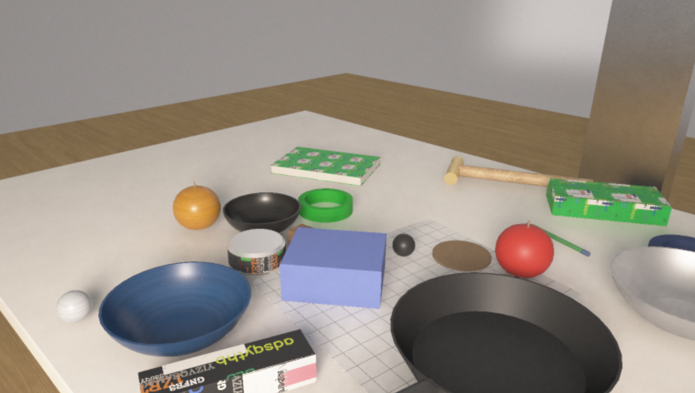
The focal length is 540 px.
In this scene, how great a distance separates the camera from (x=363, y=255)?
27.90 inches

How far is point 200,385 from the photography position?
1.675 feet

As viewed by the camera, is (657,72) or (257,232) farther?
(657,72)

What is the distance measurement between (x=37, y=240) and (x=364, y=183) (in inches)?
23.20

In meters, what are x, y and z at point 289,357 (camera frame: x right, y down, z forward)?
(-0.059, 0.165, 0.549)

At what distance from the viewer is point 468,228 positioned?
91.0 cm

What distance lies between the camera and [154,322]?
0.654 meters

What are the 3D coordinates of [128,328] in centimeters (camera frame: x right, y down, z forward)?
(-25.7, 15.5, 62.7)

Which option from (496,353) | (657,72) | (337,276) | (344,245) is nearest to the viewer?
(496,353)

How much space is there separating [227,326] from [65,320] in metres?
0.217

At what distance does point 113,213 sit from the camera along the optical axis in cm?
94.8

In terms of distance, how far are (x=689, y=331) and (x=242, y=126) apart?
115.3cm

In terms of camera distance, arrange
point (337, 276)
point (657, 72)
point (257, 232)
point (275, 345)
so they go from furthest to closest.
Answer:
1. point (657, 72)
2. point (257, 232)
3. point (337, 276)
4. point (275, 345)

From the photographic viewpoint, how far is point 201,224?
0.864 m

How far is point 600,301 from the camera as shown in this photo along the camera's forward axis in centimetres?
71.4

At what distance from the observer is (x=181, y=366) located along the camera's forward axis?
535mm

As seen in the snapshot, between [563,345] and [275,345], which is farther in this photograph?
[563,345]

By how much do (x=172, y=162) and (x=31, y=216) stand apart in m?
0.328

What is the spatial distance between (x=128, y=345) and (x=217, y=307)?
13.6 centimetres

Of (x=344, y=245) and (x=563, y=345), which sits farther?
(x=344, y=245)

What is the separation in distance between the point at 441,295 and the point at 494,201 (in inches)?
15.43

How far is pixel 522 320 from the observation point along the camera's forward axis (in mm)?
668

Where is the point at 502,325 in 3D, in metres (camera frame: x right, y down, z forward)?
(0.190, 0.159, 0.656)
